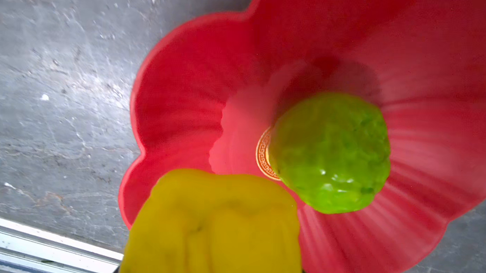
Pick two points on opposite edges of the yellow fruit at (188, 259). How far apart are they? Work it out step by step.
Physical span ≈ 5.6 cm
Edges: (123, 259), (300, 259)
Span in pixels = 300 − 123 = 177 px
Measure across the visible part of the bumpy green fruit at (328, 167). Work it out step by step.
Physical span ≈ 7.0 cm
Edges: (327, 92), (330, 213)
Span in pixels = √((330 − 327)² + (213 − 92)²) = 121 px
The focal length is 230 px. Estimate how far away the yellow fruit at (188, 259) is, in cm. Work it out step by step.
Distance = focal length × physical span / span in pixels = 230 × 5.6 / 177 = 7.3 cm
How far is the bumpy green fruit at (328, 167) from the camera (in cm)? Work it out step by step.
Distance = focal length × physical span / span in pixels = 230 × 7.0 / 121 = 13.3 cm
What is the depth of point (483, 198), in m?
0.165
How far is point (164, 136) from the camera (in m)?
0.148
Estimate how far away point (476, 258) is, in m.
0.286
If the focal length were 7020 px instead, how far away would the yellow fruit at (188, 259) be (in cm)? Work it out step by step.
Distance = focal length × physical span / span in pixels = 7020 × 5.6 / 177 = 222.1 cm
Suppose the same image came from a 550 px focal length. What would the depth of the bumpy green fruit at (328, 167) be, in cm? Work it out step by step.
Distance = focal length × physical span / span in pixels = 550 × 7.0 / 121 = 31.8 cm
